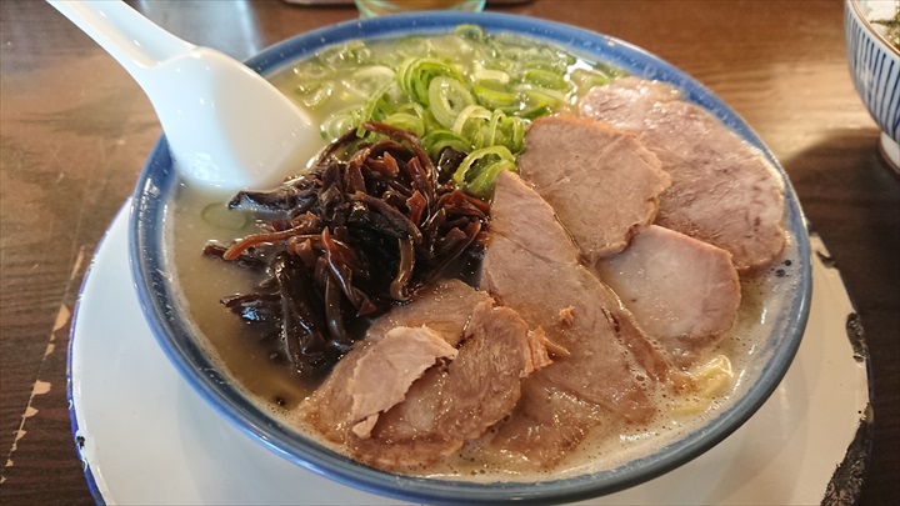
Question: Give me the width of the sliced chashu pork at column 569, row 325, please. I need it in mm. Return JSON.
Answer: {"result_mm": 50}

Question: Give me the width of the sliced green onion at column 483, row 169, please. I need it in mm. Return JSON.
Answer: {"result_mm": 21}

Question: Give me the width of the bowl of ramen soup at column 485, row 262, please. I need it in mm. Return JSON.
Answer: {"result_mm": 207}

